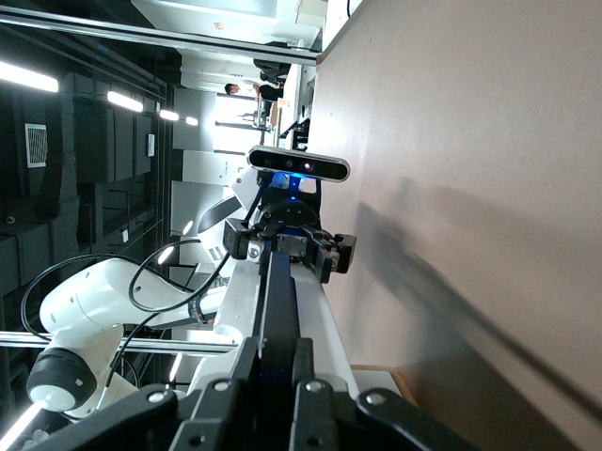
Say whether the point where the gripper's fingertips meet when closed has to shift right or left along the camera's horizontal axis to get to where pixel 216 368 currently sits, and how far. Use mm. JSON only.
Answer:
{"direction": "left", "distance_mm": 28}

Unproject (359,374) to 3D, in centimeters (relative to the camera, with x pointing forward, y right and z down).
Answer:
(42.2, 6.6, 17.2)

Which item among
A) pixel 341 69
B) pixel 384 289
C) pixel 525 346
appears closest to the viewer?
pixel 525 346

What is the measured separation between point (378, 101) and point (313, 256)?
38.8 cm

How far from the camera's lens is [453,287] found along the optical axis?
0.325 metres

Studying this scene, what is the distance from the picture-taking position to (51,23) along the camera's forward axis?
4.141 feet

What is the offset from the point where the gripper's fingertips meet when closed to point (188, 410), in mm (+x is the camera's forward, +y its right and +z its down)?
(-52, -25, -3)

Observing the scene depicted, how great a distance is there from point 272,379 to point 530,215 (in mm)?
202

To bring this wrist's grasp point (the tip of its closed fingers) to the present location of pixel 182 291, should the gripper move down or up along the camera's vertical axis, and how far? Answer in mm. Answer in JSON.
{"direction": "down", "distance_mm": 36}

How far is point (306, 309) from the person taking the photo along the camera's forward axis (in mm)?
219

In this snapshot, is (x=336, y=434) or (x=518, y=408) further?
(x=518, y=408)

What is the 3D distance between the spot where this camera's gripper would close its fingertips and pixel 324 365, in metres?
0.020

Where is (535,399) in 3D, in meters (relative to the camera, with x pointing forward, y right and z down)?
(0.222, 0.143, 0.107)

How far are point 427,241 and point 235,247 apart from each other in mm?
203

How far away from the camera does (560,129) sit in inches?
8.65

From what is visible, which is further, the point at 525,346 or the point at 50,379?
the point at 50,379

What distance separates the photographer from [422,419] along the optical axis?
0.102 metres

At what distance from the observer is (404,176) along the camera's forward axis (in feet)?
1.504

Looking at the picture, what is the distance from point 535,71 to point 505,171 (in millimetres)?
69

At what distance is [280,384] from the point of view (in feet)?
0.447

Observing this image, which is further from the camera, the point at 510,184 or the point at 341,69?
the point at 341,69

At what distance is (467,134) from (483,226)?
89 millimetres

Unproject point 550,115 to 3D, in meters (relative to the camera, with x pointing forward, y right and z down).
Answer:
(0.228, 0.157, -0.071)

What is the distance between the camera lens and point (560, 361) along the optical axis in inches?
8.13

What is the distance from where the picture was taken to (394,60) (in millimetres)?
529

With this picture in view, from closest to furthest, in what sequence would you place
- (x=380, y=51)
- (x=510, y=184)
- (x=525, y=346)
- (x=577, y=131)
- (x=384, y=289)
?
(x=577, y=131), (x=525, y=346), (x=510, y=184), (x=384, y=289), (x=380, y=51)

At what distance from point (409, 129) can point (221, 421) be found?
42.6cm
